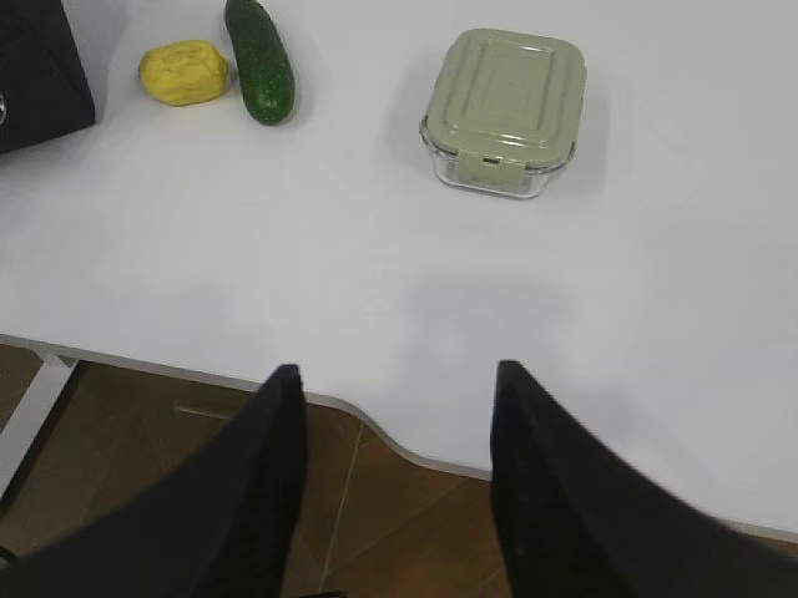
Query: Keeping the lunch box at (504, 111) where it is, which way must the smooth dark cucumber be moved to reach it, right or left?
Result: right
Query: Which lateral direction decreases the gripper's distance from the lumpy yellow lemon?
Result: left
